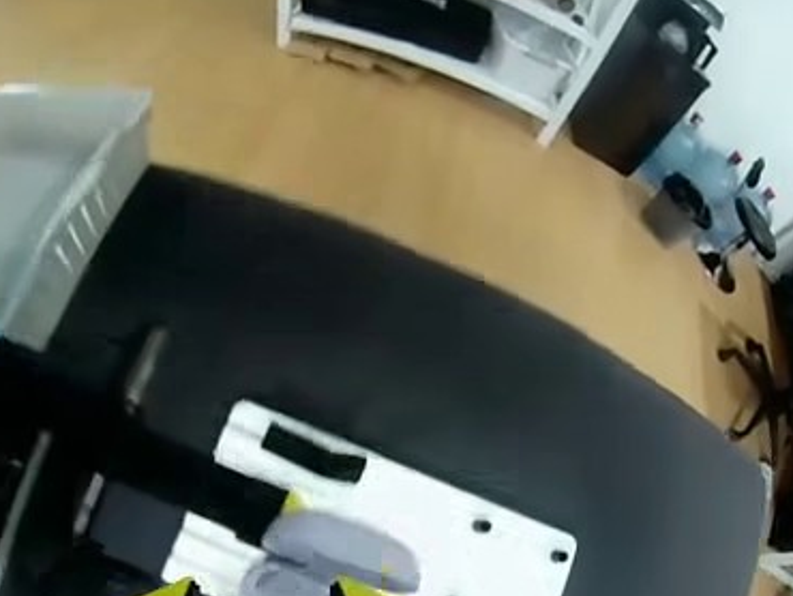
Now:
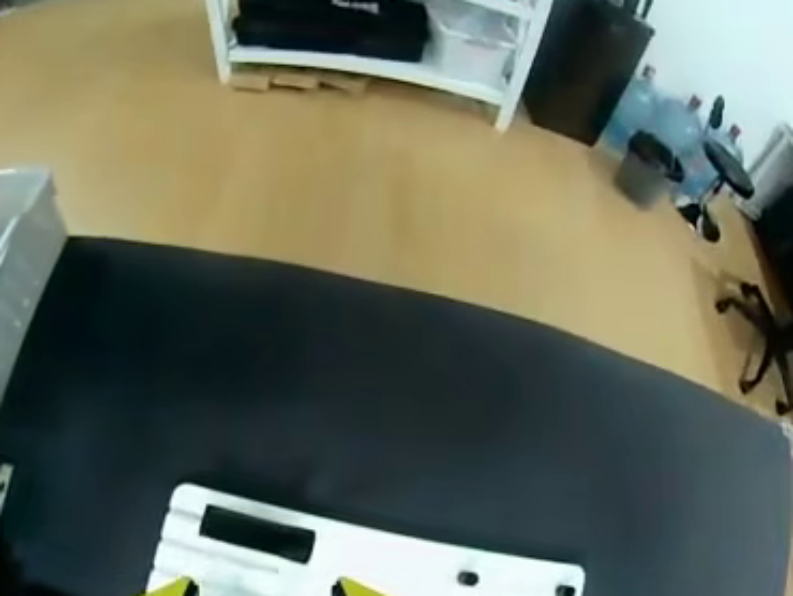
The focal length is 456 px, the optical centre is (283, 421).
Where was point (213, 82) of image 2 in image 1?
[269, 45]
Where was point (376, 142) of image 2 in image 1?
[420, 132]
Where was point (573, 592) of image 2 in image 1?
[565, 558]
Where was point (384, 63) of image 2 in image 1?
[441, 58]
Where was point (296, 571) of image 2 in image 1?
[345, 491]
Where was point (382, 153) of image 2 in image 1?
[425, 143]
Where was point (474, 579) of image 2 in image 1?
[487, 528]
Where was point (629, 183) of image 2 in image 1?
[655, 219]
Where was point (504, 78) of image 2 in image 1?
[555, 96]
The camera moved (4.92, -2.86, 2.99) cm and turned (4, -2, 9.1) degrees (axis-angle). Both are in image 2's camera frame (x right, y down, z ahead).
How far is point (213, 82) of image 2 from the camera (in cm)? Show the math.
In image 1: (269, 45)
Lens distortion: too large to triangulate
Depth by eye ≈ 149.4 cm
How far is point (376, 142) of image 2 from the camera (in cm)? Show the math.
In image 1: (420, 132)
Lens distortion: too large to triangulate
Depth by eye ≈ 135.7 cm
